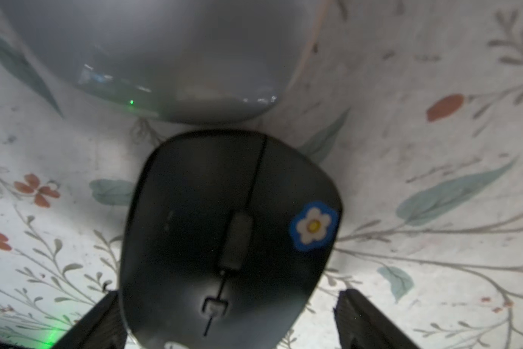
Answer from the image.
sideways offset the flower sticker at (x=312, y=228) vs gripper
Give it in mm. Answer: right: 22
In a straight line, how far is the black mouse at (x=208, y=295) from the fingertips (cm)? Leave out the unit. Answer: 3.0
